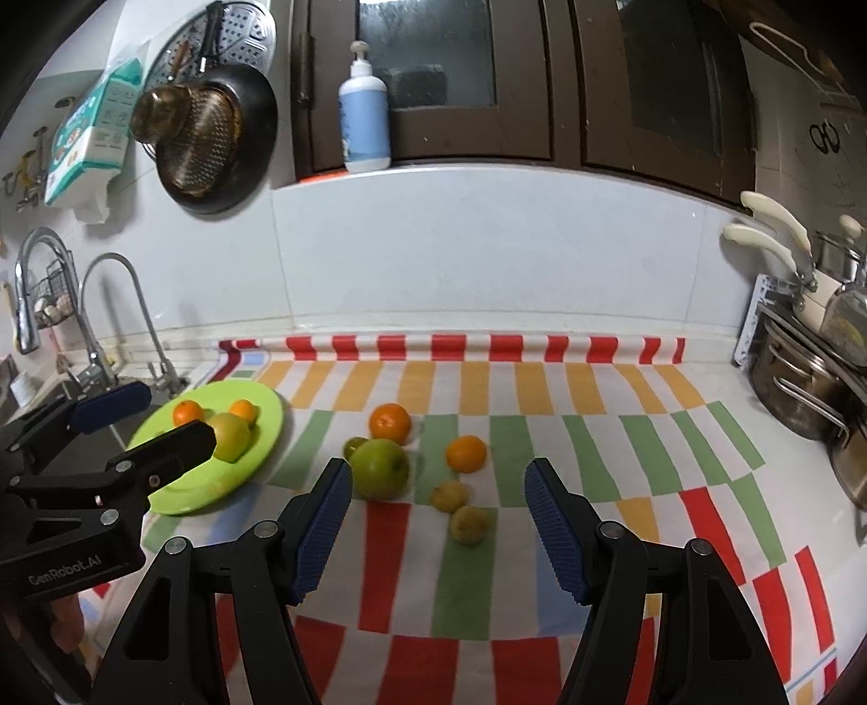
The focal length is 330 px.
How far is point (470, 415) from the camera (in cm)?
35.0
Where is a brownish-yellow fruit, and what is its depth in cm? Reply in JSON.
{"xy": [453, 493], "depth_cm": 24.2}
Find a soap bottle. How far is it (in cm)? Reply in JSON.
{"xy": [362, 96], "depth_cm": 28.9}
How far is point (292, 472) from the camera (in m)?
0.28
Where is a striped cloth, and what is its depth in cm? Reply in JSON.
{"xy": [411, 613], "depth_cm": 17.8}
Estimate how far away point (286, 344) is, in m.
0.45
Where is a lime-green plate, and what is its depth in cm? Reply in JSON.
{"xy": [215, 478], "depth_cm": 26.1}
